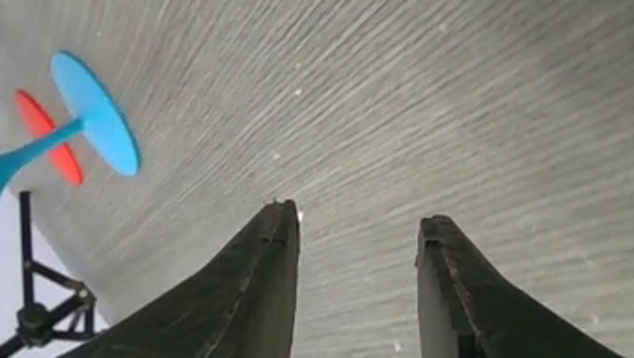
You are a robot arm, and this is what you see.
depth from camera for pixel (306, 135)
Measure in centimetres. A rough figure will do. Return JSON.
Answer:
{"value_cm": 27}
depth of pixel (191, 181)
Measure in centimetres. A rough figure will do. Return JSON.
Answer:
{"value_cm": 38}
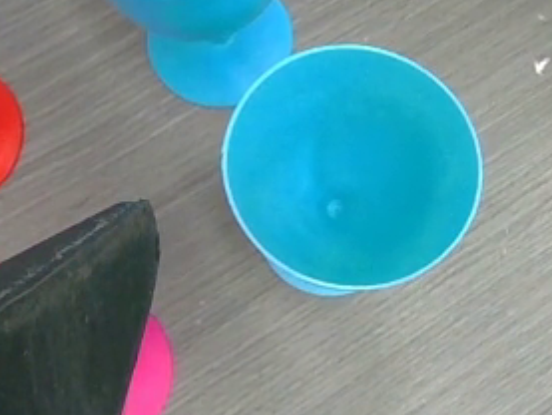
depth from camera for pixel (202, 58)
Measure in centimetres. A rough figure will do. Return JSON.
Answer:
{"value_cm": 45}
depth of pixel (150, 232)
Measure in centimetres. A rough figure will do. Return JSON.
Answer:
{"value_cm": 16}
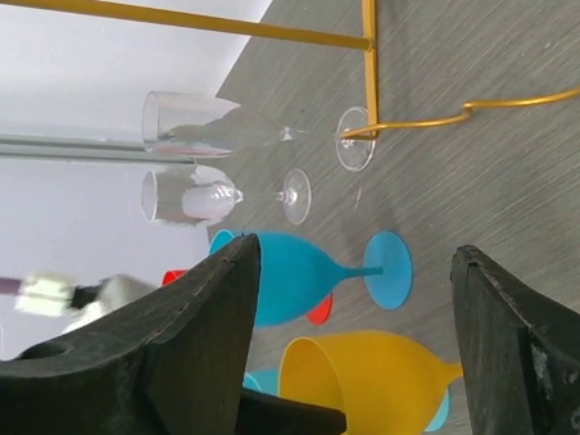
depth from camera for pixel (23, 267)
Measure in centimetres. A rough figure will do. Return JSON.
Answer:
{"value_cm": 91}
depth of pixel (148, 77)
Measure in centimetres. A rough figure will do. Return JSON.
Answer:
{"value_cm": 89}
